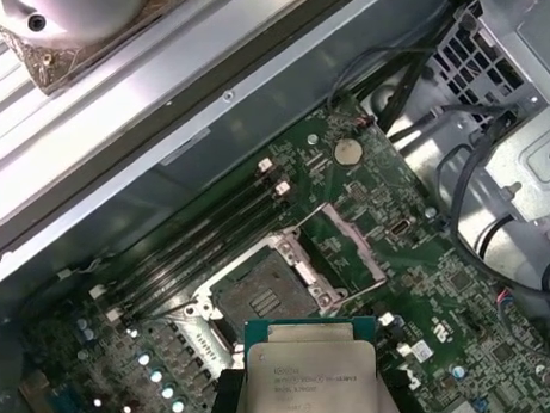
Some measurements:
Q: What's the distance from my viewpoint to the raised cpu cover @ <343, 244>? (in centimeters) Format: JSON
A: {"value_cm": 34.2}
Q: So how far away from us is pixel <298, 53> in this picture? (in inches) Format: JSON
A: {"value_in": 8.0}
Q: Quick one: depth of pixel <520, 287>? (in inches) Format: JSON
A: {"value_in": 12.7}
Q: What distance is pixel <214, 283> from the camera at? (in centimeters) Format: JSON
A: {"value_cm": 34.2}
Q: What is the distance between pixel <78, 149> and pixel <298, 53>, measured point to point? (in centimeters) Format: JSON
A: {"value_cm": 24.2}
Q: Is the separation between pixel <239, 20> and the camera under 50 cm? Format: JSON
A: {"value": true}
